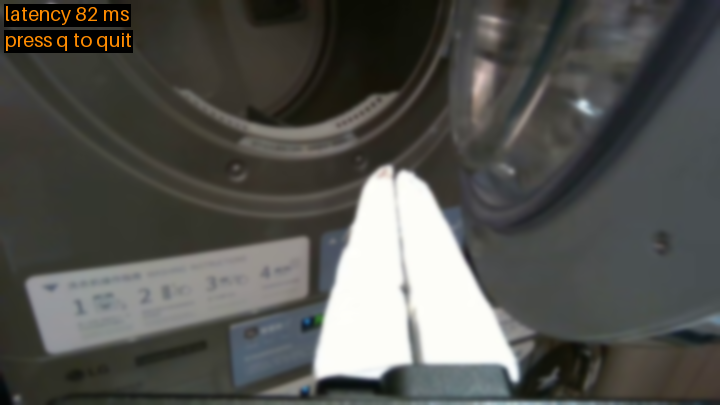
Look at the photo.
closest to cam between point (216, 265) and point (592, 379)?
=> point (216, 265)
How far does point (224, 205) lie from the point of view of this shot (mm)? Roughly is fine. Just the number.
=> 414
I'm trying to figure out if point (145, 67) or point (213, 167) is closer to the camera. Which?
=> point (145, 67)
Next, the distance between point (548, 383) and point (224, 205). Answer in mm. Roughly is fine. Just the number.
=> 1046
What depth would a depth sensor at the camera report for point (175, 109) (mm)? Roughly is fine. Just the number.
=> 380
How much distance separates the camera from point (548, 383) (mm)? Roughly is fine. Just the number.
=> 1027
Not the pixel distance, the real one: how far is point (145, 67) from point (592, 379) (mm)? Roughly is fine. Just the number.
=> 1398
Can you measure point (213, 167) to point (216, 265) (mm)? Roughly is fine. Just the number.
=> 113
